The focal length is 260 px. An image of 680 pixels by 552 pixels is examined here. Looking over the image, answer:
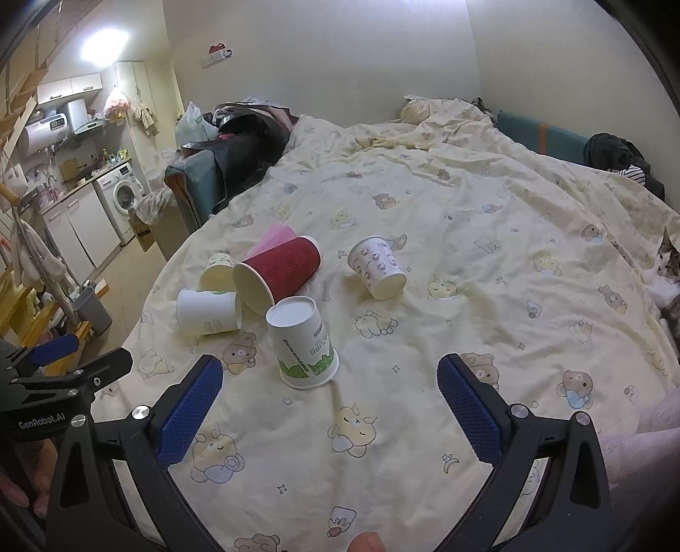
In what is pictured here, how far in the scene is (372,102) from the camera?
137.5cm

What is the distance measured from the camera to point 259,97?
4.393 ft

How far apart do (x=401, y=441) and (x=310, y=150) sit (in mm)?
1022

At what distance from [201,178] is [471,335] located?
2.299 ft

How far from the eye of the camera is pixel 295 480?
0.597ft

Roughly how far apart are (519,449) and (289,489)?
0.684 feet

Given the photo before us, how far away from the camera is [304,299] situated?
0.269 m

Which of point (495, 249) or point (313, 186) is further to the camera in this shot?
point (313, 186)

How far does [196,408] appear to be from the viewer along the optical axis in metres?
0.081

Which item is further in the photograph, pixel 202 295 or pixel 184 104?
pixel 184 104

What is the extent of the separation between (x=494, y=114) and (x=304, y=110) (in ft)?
3.998

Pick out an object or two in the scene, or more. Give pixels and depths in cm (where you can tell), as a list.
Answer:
- cream cartoon-print bedspread (488,263): 36.1 cm
- bear-print cup (378,267): 34.0 cm
- pink cup (274,237): 42.4 cm
- spotted cream cup (218,270): 36.3 cm
- red ribbed cup (276,271): 34.1 cm
- cat (667,271)

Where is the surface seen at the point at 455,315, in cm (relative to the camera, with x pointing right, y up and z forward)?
(16.5, -4.3, 31.3)

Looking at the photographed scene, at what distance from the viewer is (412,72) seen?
1.212 m

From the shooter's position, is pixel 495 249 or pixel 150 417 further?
pixel 495 249

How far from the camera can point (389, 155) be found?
0.906 metres

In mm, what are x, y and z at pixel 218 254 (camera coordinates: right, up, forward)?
(-188, 46, 414)

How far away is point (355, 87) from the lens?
1318 mm
